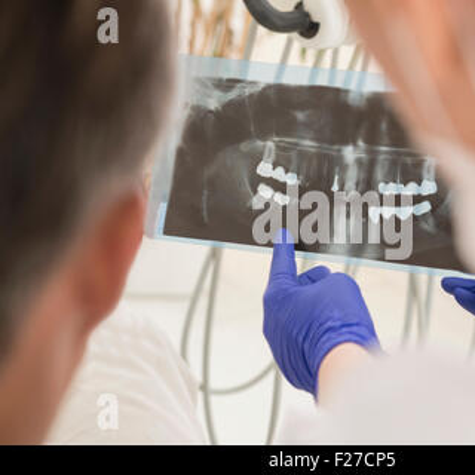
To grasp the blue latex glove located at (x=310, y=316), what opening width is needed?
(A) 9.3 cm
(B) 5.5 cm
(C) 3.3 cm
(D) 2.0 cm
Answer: (A) 9.3 cm
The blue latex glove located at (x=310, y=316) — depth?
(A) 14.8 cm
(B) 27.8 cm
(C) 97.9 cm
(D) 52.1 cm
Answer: (C) 97.9 cm
